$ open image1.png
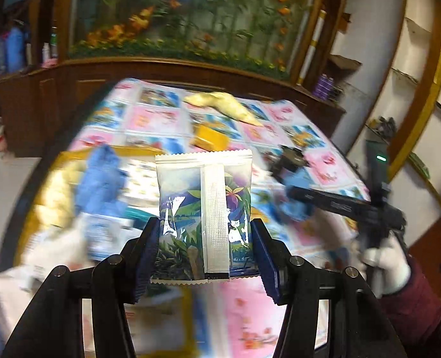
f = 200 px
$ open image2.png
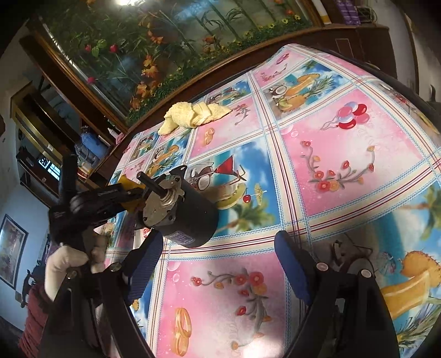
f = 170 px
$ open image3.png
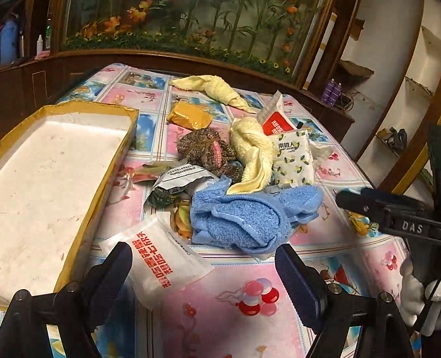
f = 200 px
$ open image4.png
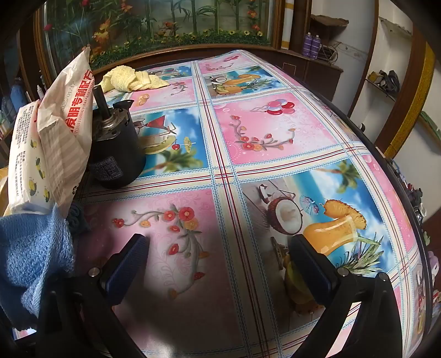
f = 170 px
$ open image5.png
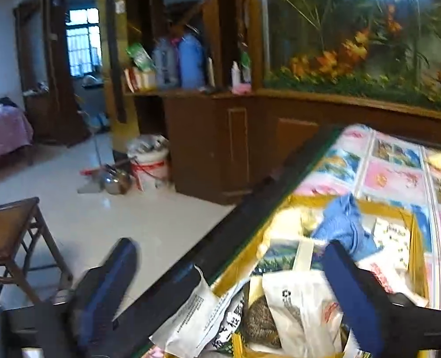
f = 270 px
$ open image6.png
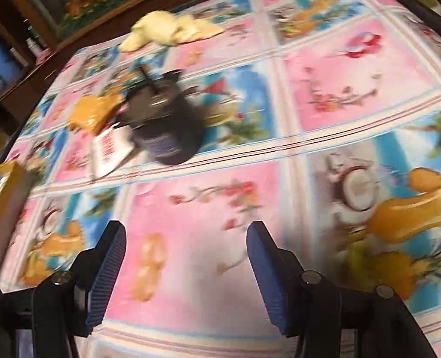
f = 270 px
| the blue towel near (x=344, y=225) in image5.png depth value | 10.4 in |
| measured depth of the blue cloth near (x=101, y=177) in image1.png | 8.5 in |
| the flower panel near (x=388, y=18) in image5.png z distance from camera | 38.4 in |
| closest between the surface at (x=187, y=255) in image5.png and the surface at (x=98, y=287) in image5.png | the surface at (x=98, y=287) in image5.png |
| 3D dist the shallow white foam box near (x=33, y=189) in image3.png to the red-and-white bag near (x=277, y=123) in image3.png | 12.5 in |
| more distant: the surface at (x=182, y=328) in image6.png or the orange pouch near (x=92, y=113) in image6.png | the orange pouch near (x=92, y=113) in image6.png |
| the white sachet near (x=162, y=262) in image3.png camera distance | 6.4 in |
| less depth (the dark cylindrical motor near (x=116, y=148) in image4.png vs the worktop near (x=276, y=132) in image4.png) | the dark cylindrical motor |
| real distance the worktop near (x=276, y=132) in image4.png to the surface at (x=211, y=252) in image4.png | 5.7 in |
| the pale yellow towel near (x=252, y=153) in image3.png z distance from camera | 9.3 in |
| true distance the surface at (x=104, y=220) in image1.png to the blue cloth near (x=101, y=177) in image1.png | 2.1 in |
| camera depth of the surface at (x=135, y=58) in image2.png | 34.2 in |
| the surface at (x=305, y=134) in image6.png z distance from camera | 7.8 in |
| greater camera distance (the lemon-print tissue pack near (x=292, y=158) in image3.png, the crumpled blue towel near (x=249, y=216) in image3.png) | the lemon-print tissue pack |
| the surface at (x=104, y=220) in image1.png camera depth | 8.1 in |
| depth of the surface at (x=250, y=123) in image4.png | 7.5 in |
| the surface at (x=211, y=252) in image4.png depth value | 4.3 in |
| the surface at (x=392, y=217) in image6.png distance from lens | 5.3 in |
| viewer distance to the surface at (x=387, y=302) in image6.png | 2.6 in |
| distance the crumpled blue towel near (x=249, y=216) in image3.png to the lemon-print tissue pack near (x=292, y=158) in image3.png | 4.7 in |
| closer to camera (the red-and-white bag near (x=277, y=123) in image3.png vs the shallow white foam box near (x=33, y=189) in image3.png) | the shallow white foam box |
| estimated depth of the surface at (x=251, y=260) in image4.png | 4.1 in |
